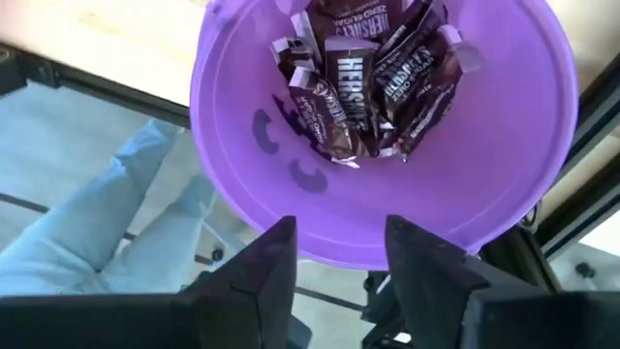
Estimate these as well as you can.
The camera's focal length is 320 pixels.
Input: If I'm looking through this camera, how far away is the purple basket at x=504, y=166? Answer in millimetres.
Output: 140 millimetres
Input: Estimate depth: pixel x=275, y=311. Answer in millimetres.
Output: 72 millimetres
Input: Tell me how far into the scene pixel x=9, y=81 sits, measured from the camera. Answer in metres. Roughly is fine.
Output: 0.24 metres
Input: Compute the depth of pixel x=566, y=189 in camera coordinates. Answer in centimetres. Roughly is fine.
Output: 25 centimetres
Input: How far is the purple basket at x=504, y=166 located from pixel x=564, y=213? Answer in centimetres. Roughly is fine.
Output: 17 centimetres
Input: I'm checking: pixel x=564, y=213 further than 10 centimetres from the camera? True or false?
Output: True
